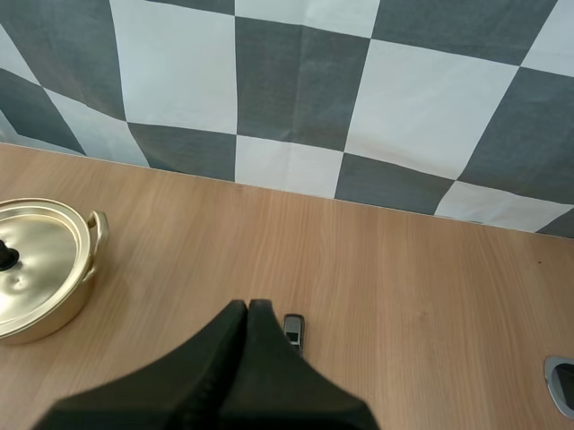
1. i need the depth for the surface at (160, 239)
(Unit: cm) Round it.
around 47 cm
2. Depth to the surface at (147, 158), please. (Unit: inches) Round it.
around 22 in
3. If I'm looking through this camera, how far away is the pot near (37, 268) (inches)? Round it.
around 14 in
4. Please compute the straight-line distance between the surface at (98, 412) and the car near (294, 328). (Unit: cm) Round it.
around 36 cm
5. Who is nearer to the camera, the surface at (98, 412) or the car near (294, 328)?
the surface at (98, 412)
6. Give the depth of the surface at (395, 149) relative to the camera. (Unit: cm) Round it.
around 46 cm
